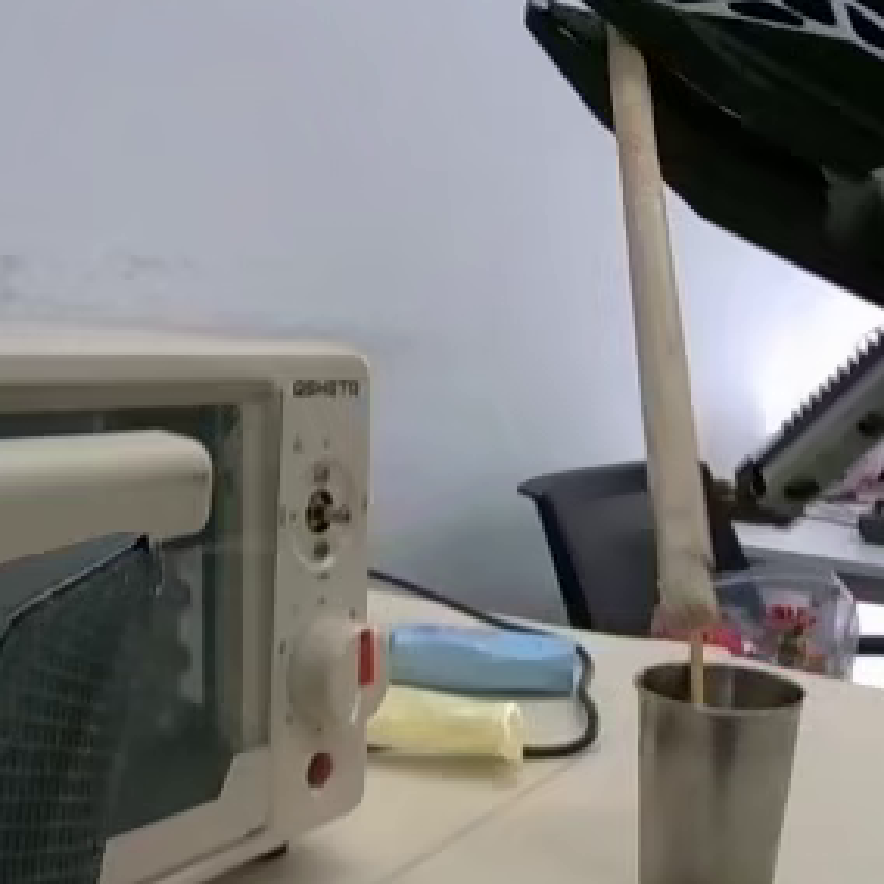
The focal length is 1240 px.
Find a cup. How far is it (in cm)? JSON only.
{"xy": [717, 761], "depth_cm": 43.2}
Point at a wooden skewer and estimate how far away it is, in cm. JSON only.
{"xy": [673, 409], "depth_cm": 15.4}
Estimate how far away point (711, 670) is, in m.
0.480
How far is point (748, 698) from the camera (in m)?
0.470
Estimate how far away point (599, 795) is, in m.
0.573
